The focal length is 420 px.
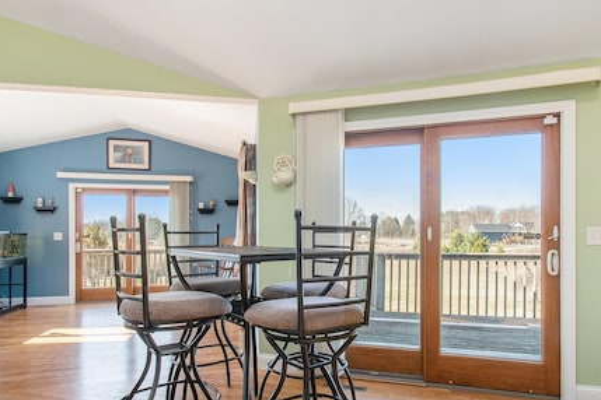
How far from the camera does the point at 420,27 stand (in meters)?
2.63

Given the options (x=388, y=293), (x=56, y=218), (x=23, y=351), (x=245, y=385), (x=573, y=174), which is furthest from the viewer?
(x=56, y=218)

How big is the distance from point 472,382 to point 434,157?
1.62 meters

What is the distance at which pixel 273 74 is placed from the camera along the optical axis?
10.8ft

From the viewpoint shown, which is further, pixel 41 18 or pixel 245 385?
pixel 41 18

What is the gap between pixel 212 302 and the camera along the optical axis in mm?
1999

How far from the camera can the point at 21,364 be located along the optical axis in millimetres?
3793

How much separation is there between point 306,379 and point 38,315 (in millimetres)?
5643

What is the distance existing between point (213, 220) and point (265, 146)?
373 cm

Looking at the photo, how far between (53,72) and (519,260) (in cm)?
375

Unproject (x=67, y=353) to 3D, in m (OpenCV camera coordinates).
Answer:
(-2.15, 1.44, 4.10)

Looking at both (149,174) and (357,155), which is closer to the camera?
(357,155)

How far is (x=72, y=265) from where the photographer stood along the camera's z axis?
22.6ft

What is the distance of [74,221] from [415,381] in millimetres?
5941

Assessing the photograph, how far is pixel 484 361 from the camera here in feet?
9.28

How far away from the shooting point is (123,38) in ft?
10.8

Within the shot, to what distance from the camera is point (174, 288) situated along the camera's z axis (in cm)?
287

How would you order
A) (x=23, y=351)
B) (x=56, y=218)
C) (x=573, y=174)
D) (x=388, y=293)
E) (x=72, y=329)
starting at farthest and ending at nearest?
(x=56, y=218) > (x=72, y=329) > (x=23, y=351) > (x=388, y=293) > (x=573, y=174)

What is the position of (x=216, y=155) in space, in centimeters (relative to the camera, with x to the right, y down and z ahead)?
(-136, -72, 710)

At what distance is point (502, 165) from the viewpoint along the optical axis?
289 centimetres

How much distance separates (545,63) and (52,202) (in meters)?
6.93

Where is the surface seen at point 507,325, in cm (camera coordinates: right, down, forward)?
(147, 88, 285)

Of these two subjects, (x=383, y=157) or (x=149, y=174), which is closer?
(x=383, y=157)
